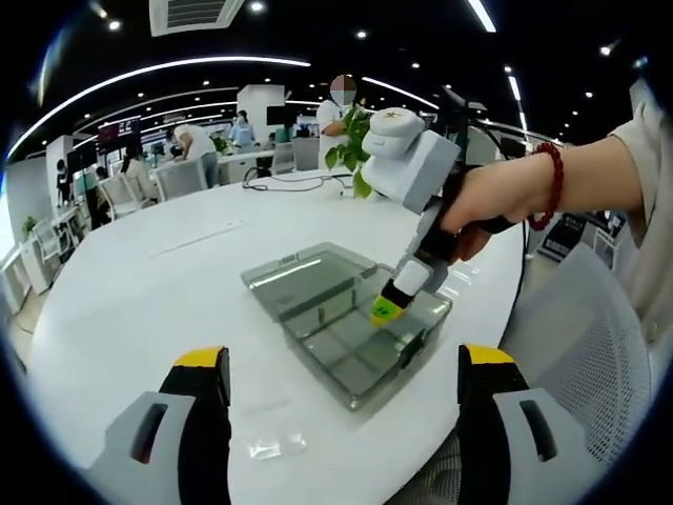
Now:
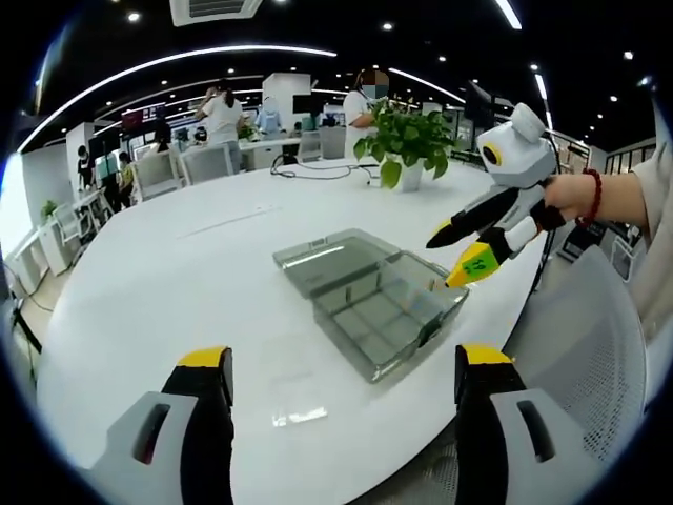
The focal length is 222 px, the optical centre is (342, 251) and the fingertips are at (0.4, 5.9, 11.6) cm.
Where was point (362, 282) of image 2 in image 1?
[336, 301]
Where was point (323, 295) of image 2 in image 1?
[294, 317]
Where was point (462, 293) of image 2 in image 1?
[444, 305]
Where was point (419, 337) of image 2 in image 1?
[400, 358]
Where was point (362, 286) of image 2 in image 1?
[336, 305]
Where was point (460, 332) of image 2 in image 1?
[444, 349]
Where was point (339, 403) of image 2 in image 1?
[318, 434]
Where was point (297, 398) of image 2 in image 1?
[274, 429]
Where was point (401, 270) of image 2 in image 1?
[377, 286]
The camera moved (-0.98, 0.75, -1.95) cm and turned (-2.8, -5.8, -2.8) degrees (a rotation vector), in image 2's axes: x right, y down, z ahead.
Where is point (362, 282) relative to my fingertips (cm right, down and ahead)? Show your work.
Match in image 1: (336, 301)
Lens distortion: small
Corrected for the turn = (336, 301) rotated by (2.8, 5.8, 2.8) degrees = (356, 290)
Shift in y = 290 - 282 = 8 px, too small to triangulate
Depth ≈ 28.4 cm
Right of the camera = (x - centre x) * depth / focal length = (362 - 342) * 28.4 / 222 = 2.6 cm
Down from the camera = (y - centre y) * depth / focal length = (282 - 251) * 28.4 / 222 = 4.0 cm
From the fingertips = (right, down, depth) - fingertips = (2.6, 4.0, 28.4) - (0.4, 5.9, 11.6) = (2.2, -1.9, 16.8) cm
Between the fingers? no
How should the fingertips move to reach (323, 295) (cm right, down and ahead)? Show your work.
Match in image 1: (294, 317)
Lens distortion: small
Corrected for the turn = (294, 317) rotated by (2.8, 5.8, 2.8) degrees = (315, 303)
Shift in x = 315 - 323 = -8 px, too small to triangulate
Depth ≈ 25.3 cm
Right of the camera = (x - centre x) * depth / focal length = (323 - 342) * 25.3 / 222 = -2.2 cm
Down from the camera = (y - centre y) * depth / focal length = (295 - 251) * 25.3 / 222 = 5.0 cm
From the fingertips = (right, down, depth) - fingertips = (-2.2, 5.0, 25.3) - (0.4, 5.9, 11.6) = (-2.6, -0.9, 13.7) cm
Between the fingers? no
